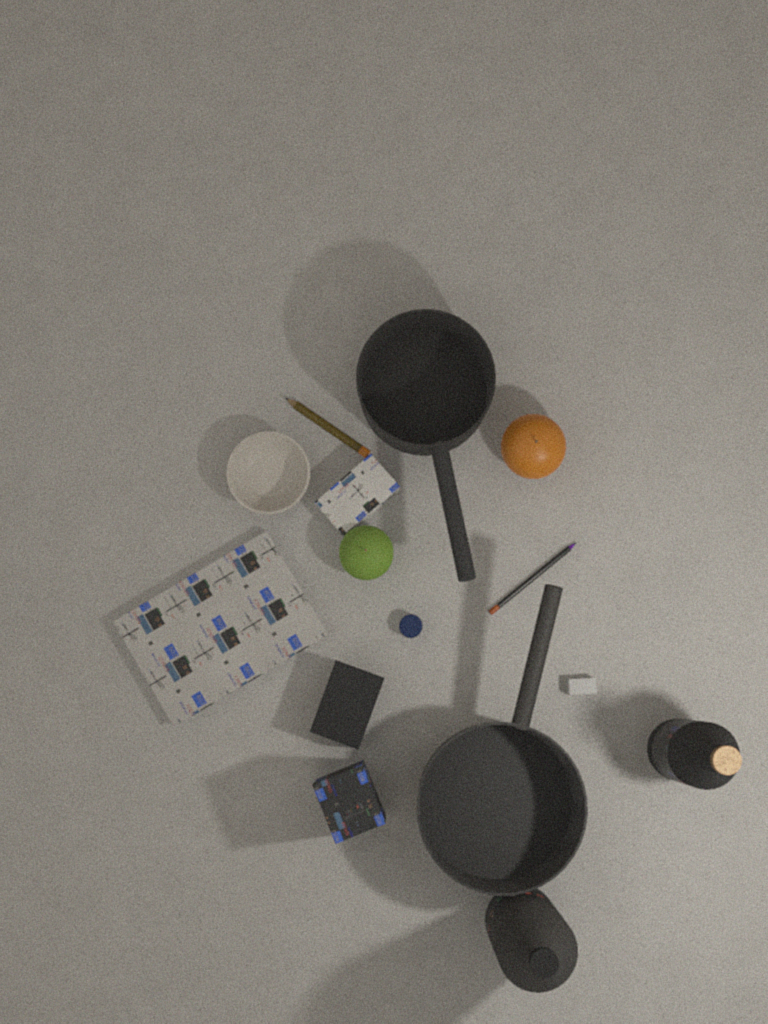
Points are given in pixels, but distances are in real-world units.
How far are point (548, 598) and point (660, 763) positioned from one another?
24.2 centimetres

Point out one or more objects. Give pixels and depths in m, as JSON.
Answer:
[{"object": "cylinder", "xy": [410, 626], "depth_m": 2.014}, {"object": "box", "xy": [347, 704], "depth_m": 1.975}]

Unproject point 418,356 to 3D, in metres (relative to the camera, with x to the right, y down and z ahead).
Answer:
(0.044, -0.197, 2.067)

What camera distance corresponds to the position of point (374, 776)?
6.613 feet

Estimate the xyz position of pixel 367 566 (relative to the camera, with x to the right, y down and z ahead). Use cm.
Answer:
(-2.0, 6.6, 198.4)

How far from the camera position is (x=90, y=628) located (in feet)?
6.68

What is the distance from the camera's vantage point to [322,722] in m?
1.97

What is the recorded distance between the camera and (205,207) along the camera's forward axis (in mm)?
2092

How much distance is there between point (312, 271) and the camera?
2.08m

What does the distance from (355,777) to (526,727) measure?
0.21 meters

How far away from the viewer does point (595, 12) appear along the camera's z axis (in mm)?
2118

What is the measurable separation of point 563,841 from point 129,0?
120.9 centimetres

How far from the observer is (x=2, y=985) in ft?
6.53

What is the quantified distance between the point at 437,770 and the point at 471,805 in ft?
0.20

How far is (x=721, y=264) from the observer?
2.08 metres
